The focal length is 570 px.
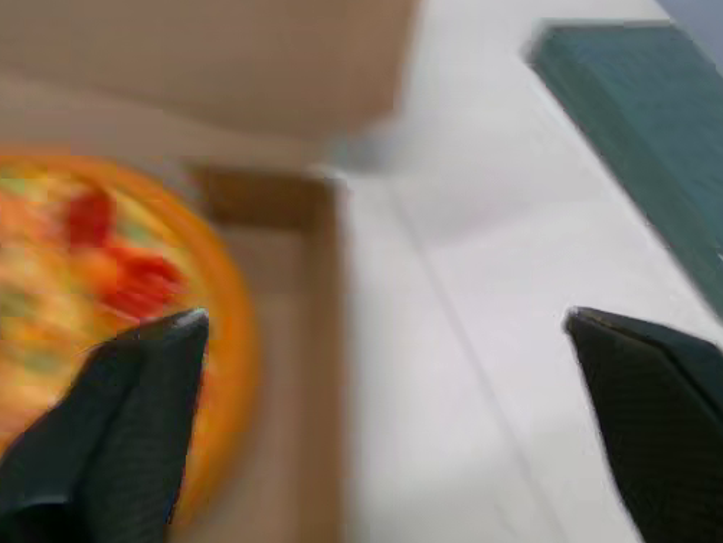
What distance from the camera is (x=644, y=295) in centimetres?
33.3

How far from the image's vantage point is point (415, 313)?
0.271 metres

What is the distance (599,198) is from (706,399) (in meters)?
0.325

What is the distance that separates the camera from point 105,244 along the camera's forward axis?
0.691 feet

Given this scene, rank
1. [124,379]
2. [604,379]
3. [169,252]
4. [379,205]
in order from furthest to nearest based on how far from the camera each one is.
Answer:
[379,205], [169,252], [604,379], [124,379]

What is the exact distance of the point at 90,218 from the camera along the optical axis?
0.213m

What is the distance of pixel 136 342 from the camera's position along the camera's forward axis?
0.079 meters

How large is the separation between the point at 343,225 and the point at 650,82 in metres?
0.289

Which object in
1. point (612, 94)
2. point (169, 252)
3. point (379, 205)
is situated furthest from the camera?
point (612, 94)

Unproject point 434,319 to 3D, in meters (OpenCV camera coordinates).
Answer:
(0.035, 0.023, 0.274)

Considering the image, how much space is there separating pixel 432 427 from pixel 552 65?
285mm

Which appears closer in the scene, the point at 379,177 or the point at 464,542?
the point at 464,542

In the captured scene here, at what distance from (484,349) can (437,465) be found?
0.212ft

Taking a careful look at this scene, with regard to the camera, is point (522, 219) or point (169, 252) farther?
point (522, 219)

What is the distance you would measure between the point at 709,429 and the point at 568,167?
33.1 centimetres

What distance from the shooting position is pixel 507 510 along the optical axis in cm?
23.6

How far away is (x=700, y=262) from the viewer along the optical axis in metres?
0.338

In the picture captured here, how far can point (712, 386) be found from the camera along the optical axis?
69 millimetres

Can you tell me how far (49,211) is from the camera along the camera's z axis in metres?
0.210

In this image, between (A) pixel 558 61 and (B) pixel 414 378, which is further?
(A) pixel 558 61

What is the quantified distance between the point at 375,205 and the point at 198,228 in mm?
101

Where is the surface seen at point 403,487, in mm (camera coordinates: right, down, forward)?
(17, 87, 227)

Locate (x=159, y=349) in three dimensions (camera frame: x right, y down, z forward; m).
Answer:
(-0.028, 0.011, 0.077)
